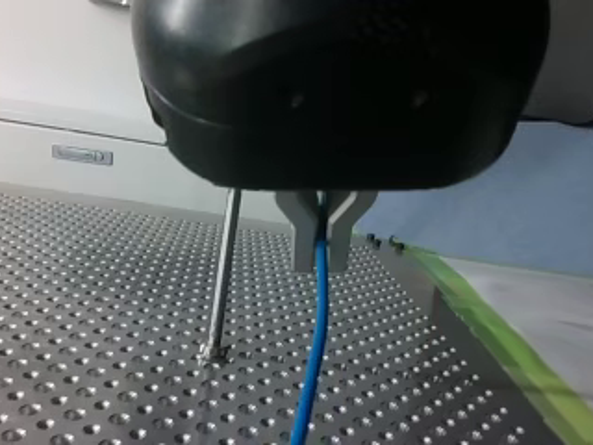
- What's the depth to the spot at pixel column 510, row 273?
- 69.1cm.
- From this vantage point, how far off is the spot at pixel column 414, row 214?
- 98.4cm.
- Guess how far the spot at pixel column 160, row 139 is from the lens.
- 116.7cm.
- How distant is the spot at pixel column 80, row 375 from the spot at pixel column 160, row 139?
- 93.1cm.
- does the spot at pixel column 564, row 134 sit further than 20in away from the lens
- Yes.
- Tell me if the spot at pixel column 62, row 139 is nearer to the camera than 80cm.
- No.
